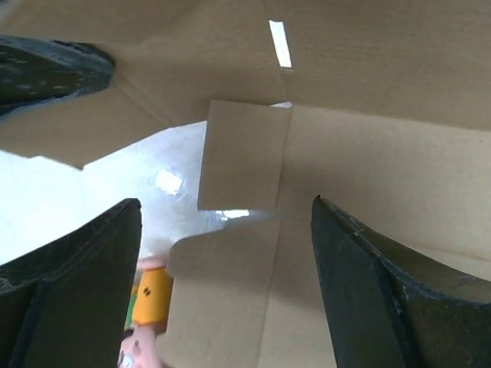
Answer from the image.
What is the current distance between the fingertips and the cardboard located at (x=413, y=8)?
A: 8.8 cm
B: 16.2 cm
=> A
